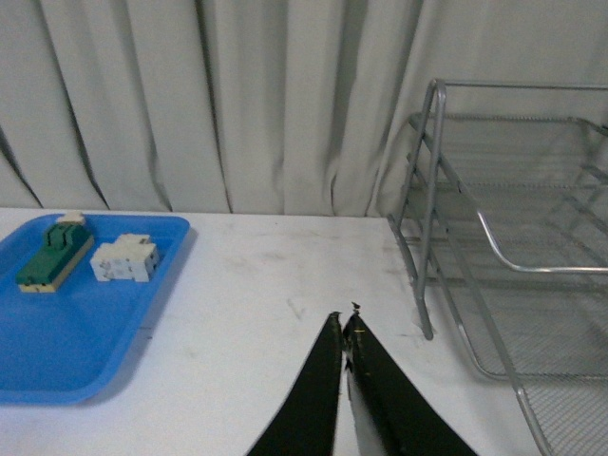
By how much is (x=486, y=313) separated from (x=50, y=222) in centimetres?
64.7

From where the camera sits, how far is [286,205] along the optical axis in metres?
0.66

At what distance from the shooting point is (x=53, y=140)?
595 millimetres

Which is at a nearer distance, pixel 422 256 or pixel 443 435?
pixel 443 435

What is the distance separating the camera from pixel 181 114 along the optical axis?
558mm

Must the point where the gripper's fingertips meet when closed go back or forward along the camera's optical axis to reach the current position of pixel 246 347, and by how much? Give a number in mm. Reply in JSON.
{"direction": "forward", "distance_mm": 334}

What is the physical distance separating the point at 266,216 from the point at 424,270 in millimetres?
305

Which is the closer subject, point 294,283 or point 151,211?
point 294,283

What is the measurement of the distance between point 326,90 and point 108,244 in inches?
14.73

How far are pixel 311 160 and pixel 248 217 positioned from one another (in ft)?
0.52

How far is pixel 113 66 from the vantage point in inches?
20.51

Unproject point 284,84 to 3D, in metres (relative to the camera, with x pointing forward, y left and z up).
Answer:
(0.536, 0.027, 0.212)

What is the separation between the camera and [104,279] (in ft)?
1.70

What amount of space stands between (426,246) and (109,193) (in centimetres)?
53.1

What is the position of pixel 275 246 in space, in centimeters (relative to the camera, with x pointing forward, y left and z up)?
(60.0, 4.5, -2.0)

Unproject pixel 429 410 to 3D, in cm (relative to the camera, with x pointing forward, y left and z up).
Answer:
(6.7, -2.2, -3.2)

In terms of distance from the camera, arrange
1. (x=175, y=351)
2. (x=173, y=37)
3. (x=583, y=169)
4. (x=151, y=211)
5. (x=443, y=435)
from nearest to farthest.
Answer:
1. (x=443, y=435)
2. (x=175, y=351)
3. (x=173, y=37)
4. (x=583, y=169)
5. (x=151, y=211)

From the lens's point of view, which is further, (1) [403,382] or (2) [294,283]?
(2) [294,283]

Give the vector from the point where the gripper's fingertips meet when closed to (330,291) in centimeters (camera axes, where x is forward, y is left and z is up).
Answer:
(41.4, -2.7, -5.7)

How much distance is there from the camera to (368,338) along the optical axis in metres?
0.09

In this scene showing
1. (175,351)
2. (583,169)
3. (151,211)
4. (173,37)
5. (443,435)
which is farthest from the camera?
(151,211)

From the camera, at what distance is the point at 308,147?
584 mm

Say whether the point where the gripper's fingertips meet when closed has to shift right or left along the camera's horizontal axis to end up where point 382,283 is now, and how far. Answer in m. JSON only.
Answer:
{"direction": "right", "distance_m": 0.102}

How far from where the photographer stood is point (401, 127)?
56.4cm

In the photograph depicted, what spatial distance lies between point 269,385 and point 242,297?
5.42 inches

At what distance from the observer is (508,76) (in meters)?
0.51

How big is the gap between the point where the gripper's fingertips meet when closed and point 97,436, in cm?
35.4
